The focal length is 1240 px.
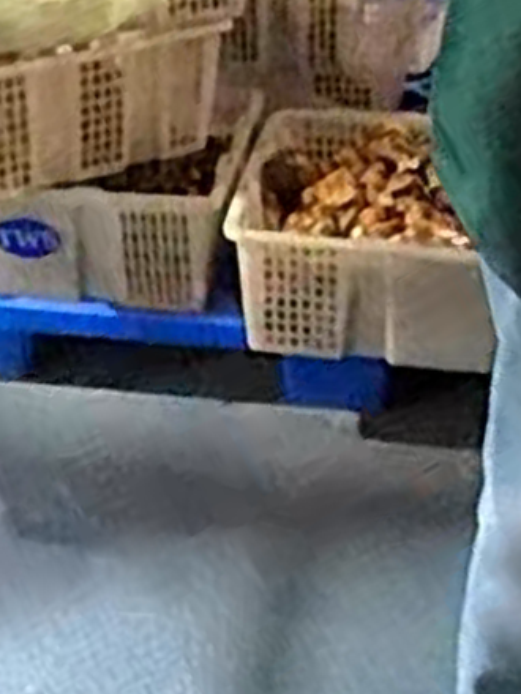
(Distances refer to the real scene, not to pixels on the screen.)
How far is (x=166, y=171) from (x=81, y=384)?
11.18 inches

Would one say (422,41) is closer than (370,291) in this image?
No

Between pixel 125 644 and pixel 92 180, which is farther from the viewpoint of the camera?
pixel 92 180

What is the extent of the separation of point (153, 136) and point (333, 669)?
629 millimetres

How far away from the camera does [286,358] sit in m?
1.403

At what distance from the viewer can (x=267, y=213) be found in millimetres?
1399

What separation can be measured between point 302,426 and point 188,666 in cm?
39.2

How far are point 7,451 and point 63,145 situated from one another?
0.363 meters

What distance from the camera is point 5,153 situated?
131.4 centimetres

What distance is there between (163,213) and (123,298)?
11.5 cm

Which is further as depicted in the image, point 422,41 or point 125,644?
point 422,41

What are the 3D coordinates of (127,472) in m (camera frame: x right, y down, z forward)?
(-0.157, 0.147, 1.455)

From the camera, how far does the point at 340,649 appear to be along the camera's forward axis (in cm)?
119.9

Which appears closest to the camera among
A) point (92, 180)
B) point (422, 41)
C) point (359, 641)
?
point (359, 641)

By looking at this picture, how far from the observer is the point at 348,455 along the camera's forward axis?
1466 millimetres

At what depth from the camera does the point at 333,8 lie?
5.304 feet

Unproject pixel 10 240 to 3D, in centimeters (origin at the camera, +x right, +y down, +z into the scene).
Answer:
(-28.5, -12.2, 139.6)

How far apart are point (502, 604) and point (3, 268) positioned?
90.6 centimetres

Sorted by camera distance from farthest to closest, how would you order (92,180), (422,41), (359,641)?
1. (422,41)
2. (92,180)
3. (359,641)

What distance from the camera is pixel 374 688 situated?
1.150 m

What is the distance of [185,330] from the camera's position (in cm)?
144.2

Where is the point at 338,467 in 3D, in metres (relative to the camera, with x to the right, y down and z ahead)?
(0.090, 0.140, 1.456)

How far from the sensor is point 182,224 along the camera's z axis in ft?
4.631
